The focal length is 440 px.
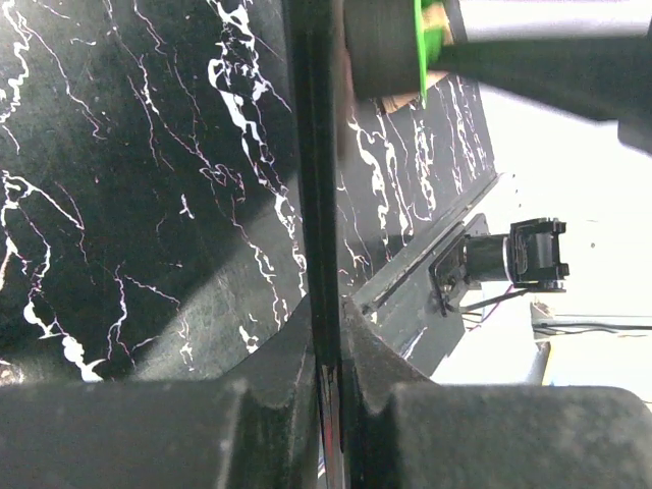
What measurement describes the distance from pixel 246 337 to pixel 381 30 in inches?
10.16

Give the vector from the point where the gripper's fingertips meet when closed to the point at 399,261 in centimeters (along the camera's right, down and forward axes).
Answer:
(7.9, -0.1, 32.4)

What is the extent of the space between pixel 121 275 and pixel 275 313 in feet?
0.384

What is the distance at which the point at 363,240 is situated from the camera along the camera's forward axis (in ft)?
1.375

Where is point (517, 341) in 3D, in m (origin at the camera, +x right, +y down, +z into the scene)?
(0.334, 0.170, 0.757)

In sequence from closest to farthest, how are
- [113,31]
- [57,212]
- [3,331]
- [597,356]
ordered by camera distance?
[3,331] → [57,212] → [113,31] → [597,356]

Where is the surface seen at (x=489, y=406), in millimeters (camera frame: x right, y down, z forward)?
(12, 12, 32)

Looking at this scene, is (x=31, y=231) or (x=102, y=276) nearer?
(x=31, y=231)

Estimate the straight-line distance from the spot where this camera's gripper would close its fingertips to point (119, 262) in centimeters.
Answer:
14.5

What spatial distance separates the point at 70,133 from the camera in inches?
8.90

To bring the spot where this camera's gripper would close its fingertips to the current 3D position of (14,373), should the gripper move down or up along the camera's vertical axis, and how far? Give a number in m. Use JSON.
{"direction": "down", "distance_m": 0.039}

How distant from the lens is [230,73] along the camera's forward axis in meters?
0.311

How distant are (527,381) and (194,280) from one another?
0.709 metres

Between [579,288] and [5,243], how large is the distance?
0.878 meters

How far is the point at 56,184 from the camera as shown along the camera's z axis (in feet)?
0.718

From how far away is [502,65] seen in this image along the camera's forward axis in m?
0.085

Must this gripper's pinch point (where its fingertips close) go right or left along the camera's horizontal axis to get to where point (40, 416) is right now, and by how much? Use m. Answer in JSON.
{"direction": "left", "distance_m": 0.022}

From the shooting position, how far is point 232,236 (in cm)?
30.0

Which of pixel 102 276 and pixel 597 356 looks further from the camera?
pixel 597 356

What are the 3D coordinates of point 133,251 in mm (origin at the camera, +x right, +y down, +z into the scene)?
(-107, 4, 247)

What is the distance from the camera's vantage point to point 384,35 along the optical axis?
0.241ft

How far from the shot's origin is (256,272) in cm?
31.4

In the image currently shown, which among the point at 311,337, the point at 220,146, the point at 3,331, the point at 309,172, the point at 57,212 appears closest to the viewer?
the point at 309,172

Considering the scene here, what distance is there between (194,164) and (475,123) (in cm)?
53.1

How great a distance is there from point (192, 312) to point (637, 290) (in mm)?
801

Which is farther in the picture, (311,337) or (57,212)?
(57,212)

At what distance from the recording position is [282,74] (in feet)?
1.155
